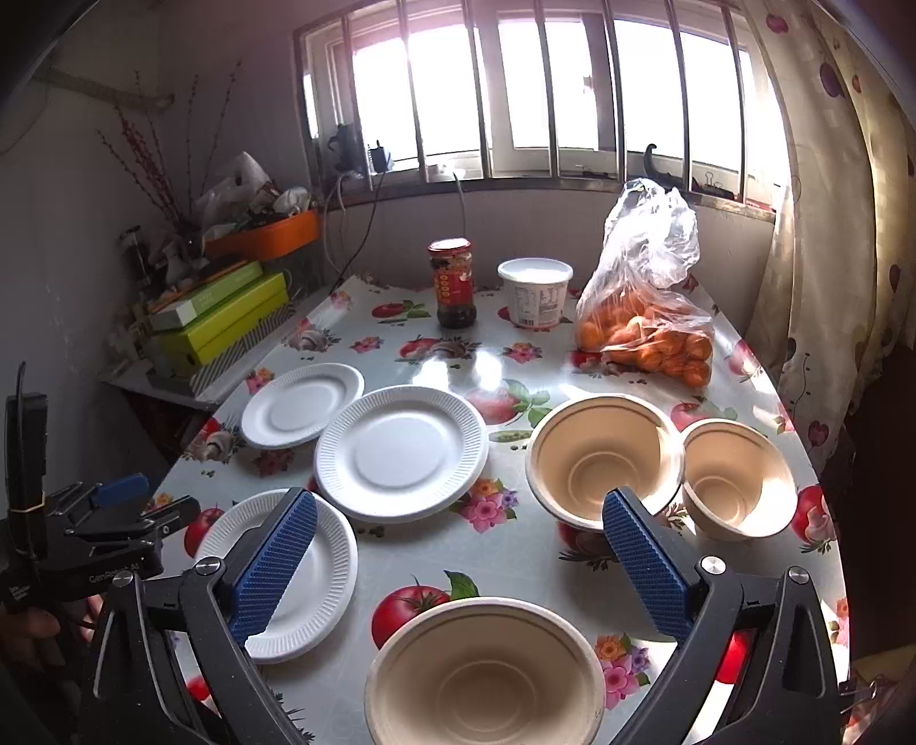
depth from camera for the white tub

19.5 inches

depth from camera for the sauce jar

20.5 inches

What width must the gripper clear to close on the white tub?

3.7 inches

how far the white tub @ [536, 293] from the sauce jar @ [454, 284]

4.9 inches

